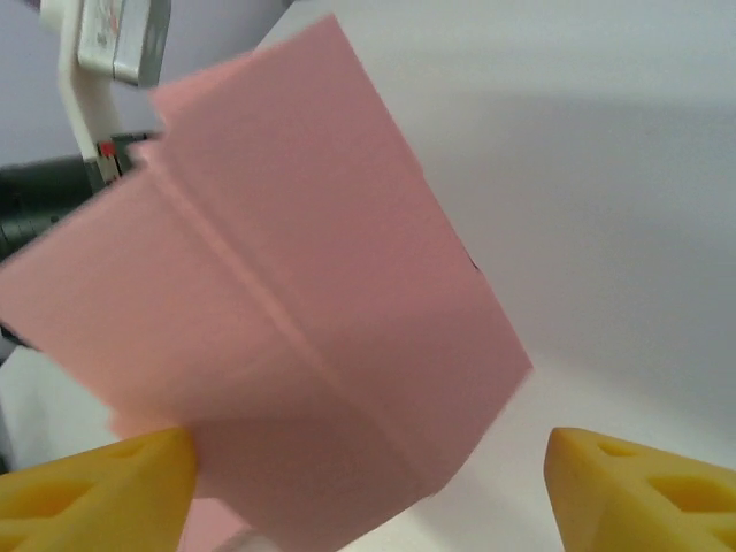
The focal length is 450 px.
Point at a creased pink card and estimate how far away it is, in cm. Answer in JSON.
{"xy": [299, 311], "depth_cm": 9.1}
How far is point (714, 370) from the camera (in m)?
0.213
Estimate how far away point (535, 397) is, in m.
0.248
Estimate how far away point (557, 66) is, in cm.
35.7
